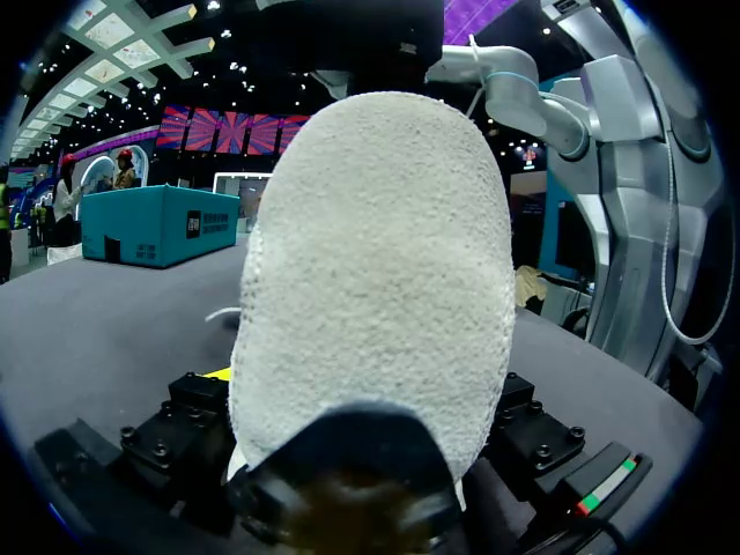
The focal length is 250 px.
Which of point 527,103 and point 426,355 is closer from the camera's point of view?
point 426,355

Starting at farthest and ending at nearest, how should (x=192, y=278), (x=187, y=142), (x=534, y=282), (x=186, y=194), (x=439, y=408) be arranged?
(x=187, y=142)
(x=534, y=282)
(x=186, y=194)
(x=192, y=278)
(x=439, y=408)

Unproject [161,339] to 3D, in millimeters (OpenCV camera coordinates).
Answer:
(-161, 50, 143)

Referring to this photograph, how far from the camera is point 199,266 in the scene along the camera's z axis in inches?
14.52

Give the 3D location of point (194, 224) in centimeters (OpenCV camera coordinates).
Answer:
(-33.8, -10.5, 40.5)

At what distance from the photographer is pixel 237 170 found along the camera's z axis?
443.5 cm

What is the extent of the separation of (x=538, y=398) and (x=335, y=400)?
0.557ft

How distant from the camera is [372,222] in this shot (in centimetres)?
5.3

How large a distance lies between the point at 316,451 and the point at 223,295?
0.27 metres

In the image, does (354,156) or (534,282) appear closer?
(354,156)

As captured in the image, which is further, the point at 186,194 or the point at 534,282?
the point at 534,282

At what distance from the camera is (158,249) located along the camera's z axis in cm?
30.5

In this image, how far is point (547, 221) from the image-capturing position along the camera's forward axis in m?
1.84

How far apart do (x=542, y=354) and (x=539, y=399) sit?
0.307 ft

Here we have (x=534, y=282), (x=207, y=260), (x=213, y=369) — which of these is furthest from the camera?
(x=534, y=282)

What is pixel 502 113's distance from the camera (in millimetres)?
357

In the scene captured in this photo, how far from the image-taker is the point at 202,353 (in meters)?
0.15

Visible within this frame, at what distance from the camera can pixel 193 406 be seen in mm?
57

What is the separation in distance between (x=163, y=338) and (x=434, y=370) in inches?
8.00

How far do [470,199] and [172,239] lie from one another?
1.509 ft

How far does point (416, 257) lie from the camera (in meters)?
0.05

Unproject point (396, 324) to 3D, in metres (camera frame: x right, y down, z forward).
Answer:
(0.007, 0.010, 0.050)

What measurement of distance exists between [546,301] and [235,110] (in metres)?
6.13
